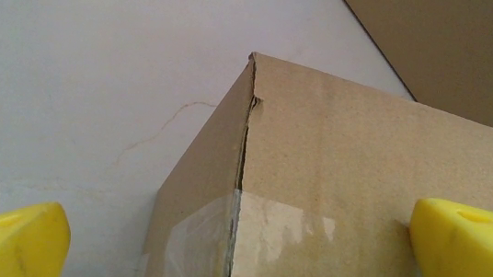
Operator: Where does the cardboard box near <284, 206> sit, left or right, with respect to the gripper? Answer in JSON.
Robot: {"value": "right"}
Operator: wrist camera vertical offset from the tool axis to the cardboard box near <284, 206>
Use millimeters. Answer in JSON. Count down as positive.
Robot: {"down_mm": -7}
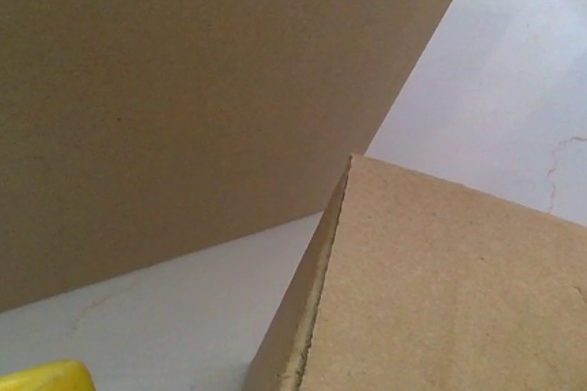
Operator: Where does the cardboard box near <456, 342> sit, left or right, with respect to the gripper? Answer in JSON.
Robot: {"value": "right"}
Operator: wrist camera vertical offset from the tool axis to the cardboard box near <456, 342>
Use millimeters. Answer in JSON. Count down as positive.
Robot: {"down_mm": -9}
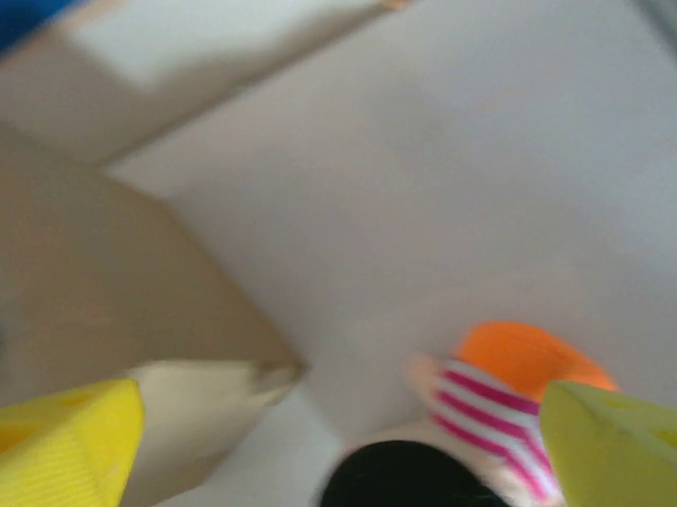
Operator: Where does the brown corrugated cardboard box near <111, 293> sit, left or right, with respect to the gripper? Answer in JSON.
Robot: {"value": "left"}
